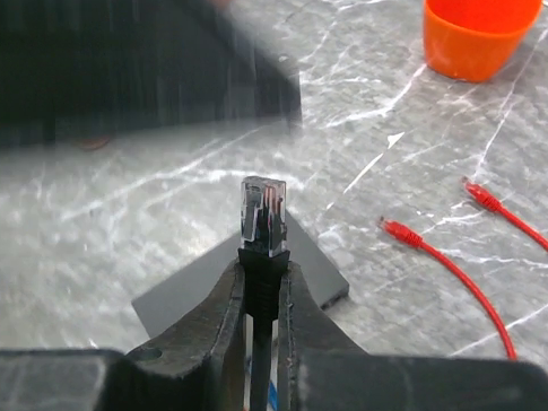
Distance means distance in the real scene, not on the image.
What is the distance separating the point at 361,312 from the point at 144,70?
0.33 meters

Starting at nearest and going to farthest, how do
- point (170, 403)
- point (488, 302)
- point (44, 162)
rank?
point (170, 403) → point (488, 302) → point (44, 162)

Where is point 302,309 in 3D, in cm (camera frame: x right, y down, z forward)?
(0.6, 2.3, 9.9)

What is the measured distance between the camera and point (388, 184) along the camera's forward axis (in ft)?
1.45

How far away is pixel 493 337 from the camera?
1.173 ft

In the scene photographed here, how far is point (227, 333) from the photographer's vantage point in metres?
0.09

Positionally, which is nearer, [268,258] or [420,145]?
[268,258]

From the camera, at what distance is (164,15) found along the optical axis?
85 millimetres

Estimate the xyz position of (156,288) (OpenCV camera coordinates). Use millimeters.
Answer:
(-101, 71, 381)

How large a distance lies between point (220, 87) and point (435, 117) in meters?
0.43

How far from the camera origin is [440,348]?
0.36m

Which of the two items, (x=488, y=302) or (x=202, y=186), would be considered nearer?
(x=488, y=302)

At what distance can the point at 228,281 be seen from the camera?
0.12m

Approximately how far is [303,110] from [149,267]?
23.7 centimetres

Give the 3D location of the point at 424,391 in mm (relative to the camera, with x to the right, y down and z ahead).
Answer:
(11, 14, 32)

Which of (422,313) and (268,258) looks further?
(422,313)

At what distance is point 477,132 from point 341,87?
0.16m

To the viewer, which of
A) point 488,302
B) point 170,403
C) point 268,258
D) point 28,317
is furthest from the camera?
point 28,317

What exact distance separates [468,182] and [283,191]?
0.35 m

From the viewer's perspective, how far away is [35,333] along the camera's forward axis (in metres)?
0.40

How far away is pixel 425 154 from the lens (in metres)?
0.46

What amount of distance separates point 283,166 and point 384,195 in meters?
0.11

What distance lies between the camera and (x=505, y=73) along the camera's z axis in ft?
1.64
